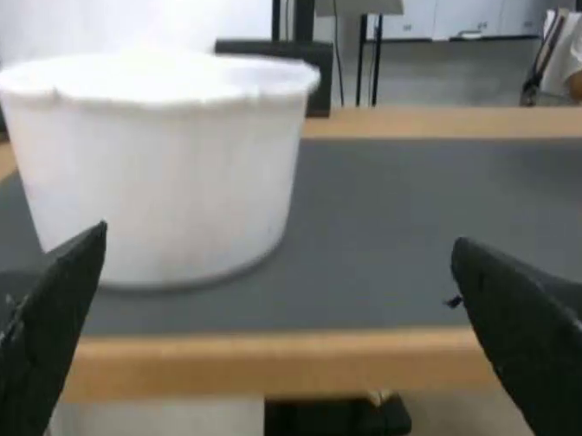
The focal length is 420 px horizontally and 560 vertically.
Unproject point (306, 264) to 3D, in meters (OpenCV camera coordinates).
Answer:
(0.010, 0.025, 0.305)

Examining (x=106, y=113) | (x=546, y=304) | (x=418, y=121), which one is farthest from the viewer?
(x=418, y=121)

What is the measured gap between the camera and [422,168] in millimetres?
519

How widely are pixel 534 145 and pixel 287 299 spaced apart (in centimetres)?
51.1

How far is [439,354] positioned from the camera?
24.7 cm

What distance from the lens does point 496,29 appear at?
295.1cm

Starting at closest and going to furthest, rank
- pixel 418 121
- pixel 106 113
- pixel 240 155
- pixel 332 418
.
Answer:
pixel 106 113, pixel 240 155, pixel 418 121, pixel 332 418

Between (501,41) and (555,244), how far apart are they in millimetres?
3158

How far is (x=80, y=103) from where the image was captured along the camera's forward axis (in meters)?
0.205

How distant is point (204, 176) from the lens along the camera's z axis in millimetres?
240

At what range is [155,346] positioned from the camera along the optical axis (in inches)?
8.79

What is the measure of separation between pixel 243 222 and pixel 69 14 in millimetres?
676

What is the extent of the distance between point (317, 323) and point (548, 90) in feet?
7.549

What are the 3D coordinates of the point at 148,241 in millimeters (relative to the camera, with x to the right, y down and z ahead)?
(-85, 11, 243)

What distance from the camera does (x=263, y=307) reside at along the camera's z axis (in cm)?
25.9

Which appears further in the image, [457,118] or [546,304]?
[457,118]

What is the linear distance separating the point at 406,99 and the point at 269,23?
8.087 feet

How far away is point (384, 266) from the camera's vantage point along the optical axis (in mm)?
311

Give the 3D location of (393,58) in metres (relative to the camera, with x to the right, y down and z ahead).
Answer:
(0.691, -0.819, 3.014)

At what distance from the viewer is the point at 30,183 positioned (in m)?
0.248

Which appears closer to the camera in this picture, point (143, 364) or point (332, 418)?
point (143, 364)

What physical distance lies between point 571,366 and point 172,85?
363mm
